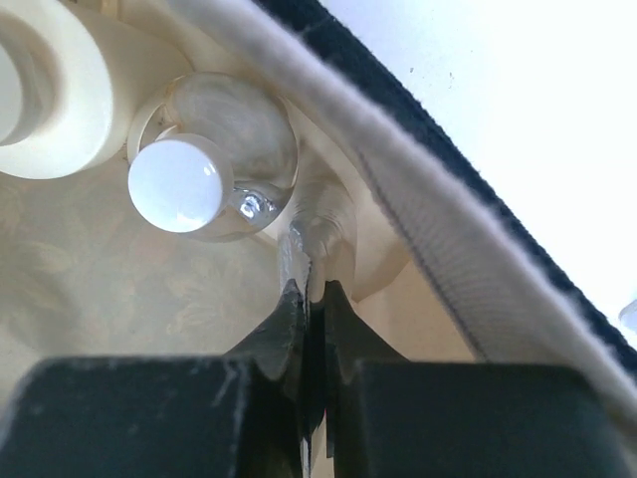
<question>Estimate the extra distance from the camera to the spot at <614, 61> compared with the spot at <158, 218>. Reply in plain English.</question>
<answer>Just about 0.139 metres.</answer>
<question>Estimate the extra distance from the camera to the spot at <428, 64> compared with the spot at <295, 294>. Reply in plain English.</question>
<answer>Just about 0.136 metres.</answer>
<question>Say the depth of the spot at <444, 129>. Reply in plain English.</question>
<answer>It's roughly 0.275 metres from the lens.</answer>
